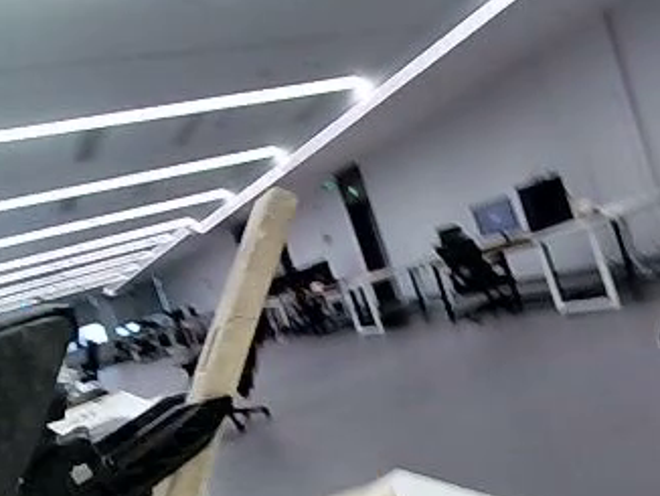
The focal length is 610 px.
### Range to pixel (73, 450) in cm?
about 32cm

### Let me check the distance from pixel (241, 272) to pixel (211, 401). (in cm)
about 9cm

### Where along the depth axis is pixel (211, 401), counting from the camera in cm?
about 31cm

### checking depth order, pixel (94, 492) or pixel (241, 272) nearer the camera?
pixel (241, 272)

